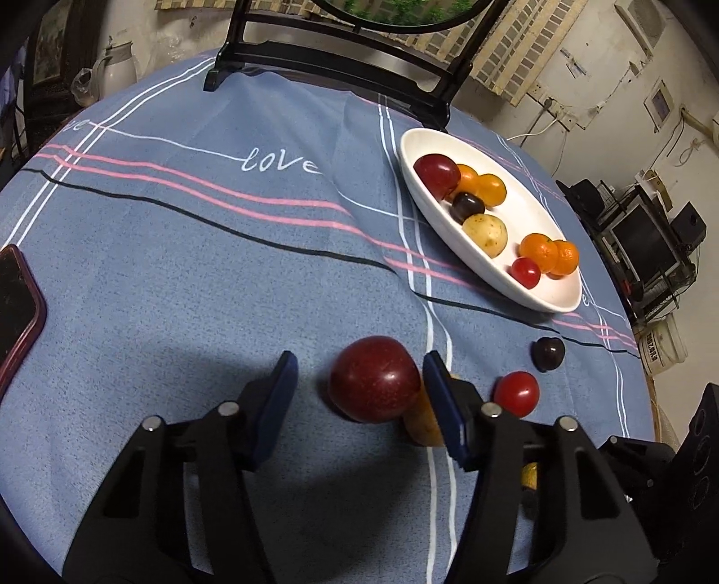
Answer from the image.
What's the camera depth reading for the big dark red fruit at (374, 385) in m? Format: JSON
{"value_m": 0.101}
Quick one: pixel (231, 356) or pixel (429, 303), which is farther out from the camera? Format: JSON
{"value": "pixel (429, 303)"}
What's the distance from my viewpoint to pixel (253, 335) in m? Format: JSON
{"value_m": 0.123}
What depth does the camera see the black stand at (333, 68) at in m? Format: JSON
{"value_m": 0.313}
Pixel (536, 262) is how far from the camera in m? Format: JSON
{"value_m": 0.229}
